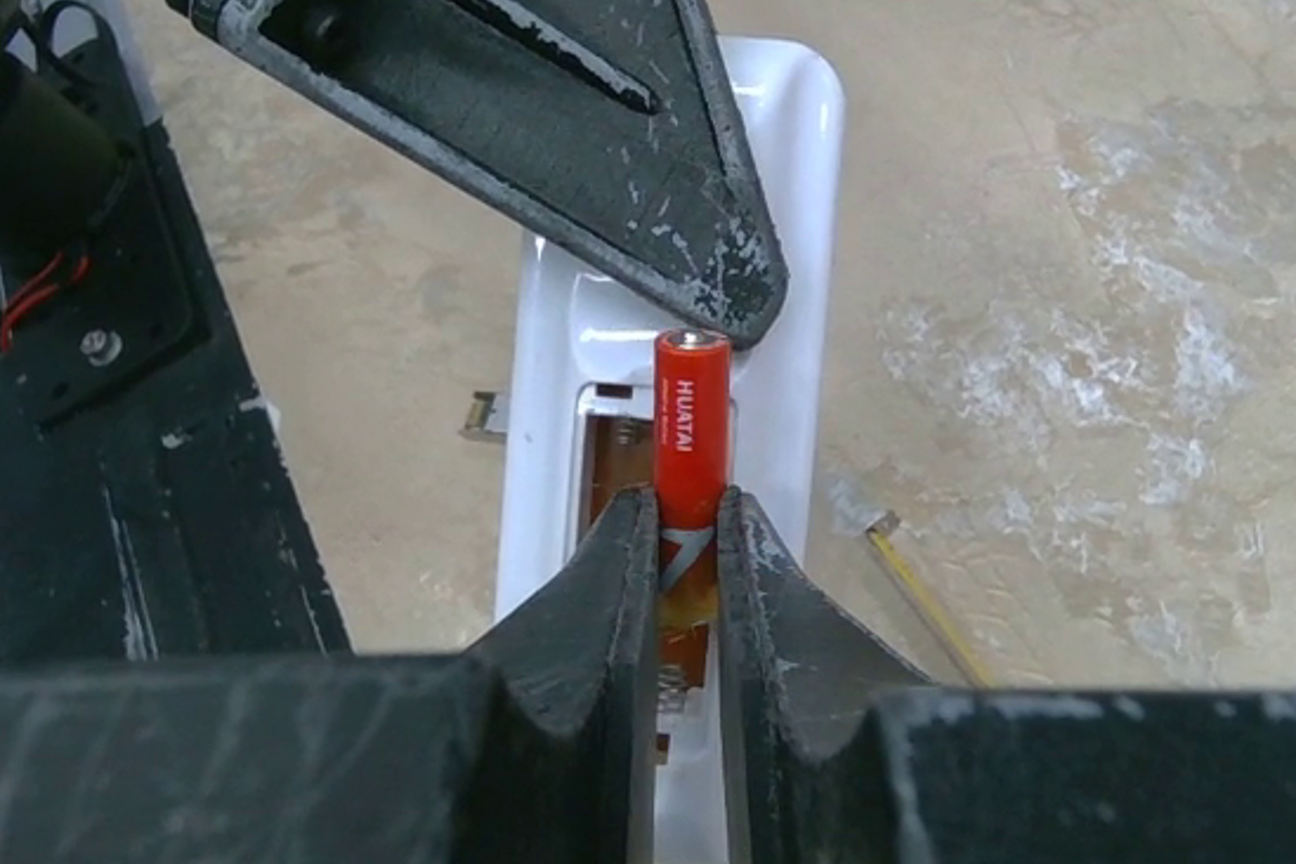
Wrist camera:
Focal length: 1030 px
length (the battery) (cm): 4.0
the battery grasp width (cm): 1.0
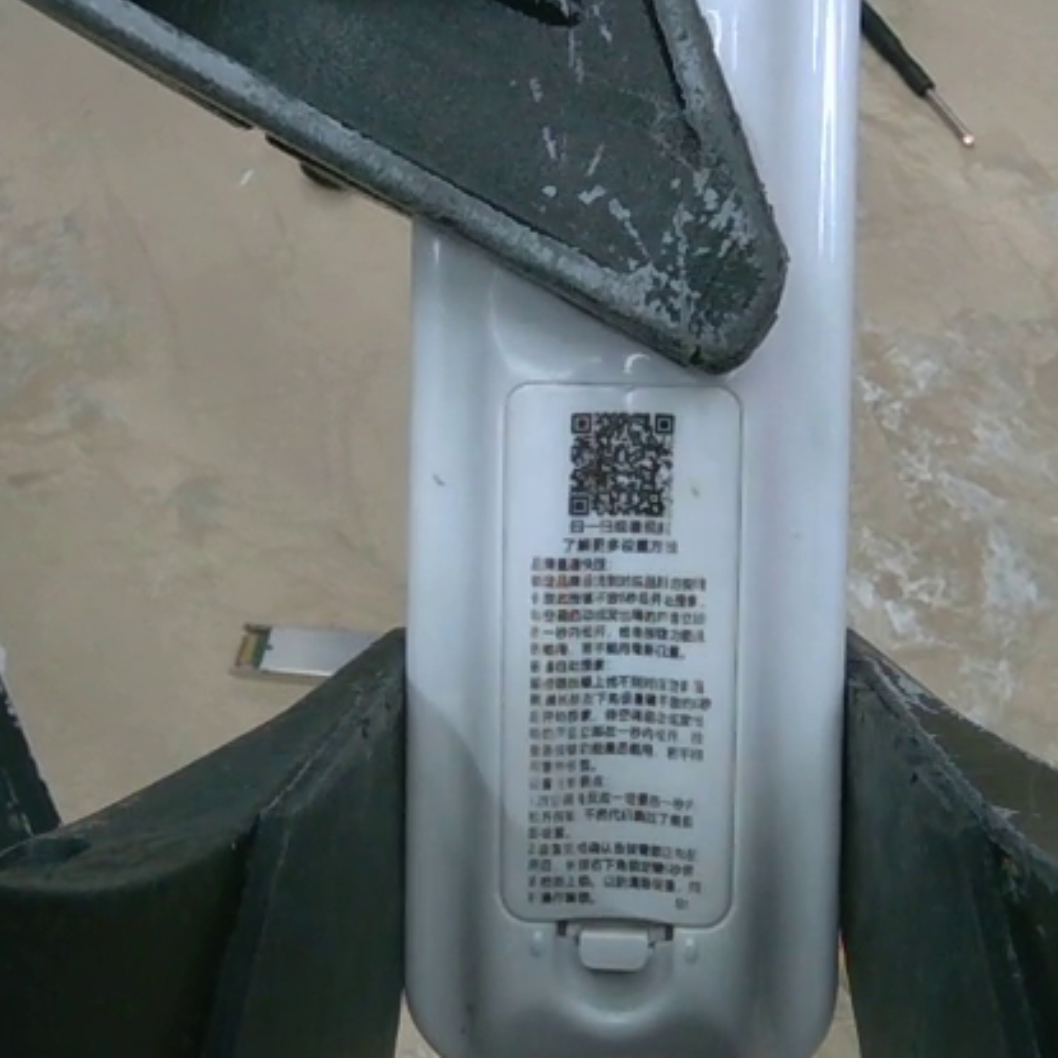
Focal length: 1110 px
length (the printed label seen at (625, 452)) (cm): 5.3
the printed label seen at (625, 452) grasp width (cm): 2.3
